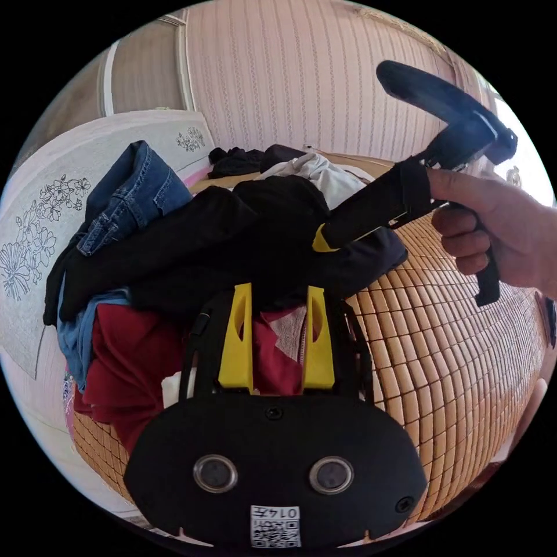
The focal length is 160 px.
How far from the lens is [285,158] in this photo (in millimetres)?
400

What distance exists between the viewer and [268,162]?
42.7cm

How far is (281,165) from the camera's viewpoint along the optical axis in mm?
346
